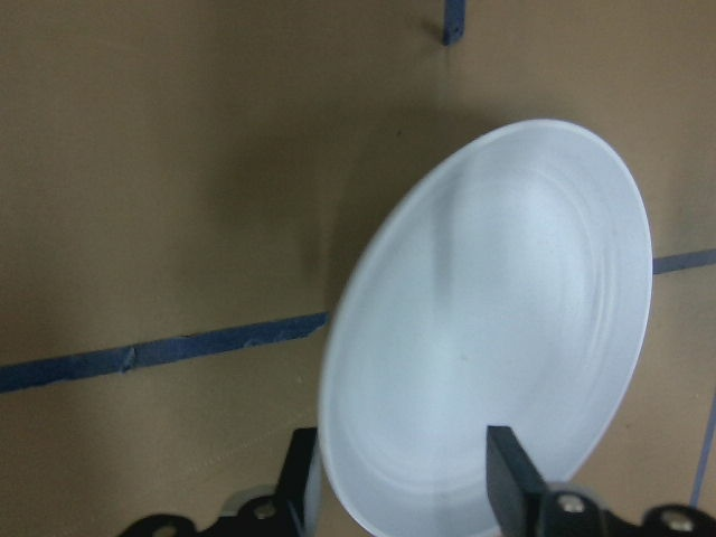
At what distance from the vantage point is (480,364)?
0.855ft

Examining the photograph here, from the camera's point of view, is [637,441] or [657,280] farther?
[637,441]

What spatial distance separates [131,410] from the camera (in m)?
0.201

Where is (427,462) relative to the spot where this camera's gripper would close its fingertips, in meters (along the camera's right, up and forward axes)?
(0.021, -0.039, 0.101)

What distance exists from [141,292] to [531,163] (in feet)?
0.564

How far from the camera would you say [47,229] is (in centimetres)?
17.3

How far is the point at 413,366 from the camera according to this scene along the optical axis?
0.798 feet

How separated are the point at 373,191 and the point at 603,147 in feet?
0.335

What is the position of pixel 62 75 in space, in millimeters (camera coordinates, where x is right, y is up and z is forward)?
(-94, 61, 163)

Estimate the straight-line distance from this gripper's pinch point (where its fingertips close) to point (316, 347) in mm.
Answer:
77

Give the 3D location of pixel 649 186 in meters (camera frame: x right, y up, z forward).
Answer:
(0.159, 0.046, 0.285)

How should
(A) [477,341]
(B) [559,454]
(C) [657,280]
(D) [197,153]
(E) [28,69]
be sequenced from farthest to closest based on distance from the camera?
(C) [657,280], (B) [559,454], (A) [477,341], (D) [197,153], (E) [28,69]

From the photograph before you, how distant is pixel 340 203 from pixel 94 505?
0.510ft

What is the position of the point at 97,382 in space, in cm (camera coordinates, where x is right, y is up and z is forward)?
(-9.8, -4.1, 19.3)

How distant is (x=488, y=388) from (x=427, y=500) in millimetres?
63

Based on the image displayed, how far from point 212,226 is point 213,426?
0.085 m

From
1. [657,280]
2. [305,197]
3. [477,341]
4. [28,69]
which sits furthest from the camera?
[657,280]

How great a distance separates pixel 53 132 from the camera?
0.166 m

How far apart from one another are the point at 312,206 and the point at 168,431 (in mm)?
108

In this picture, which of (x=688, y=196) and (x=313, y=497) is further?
(x=688, y=196)

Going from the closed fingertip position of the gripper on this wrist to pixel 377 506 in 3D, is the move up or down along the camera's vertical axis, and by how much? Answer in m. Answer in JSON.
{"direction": "down", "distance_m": 0.051}

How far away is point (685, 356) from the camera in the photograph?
34.2 cm

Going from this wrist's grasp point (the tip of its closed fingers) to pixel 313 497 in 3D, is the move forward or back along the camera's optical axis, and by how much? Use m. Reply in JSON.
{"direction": "back", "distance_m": 0.024}

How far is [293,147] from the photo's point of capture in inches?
7.82

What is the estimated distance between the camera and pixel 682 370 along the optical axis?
345mm

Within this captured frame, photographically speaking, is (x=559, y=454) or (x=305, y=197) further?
(x=559, y=454)

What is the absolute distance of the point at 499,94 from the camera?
0.754 ft
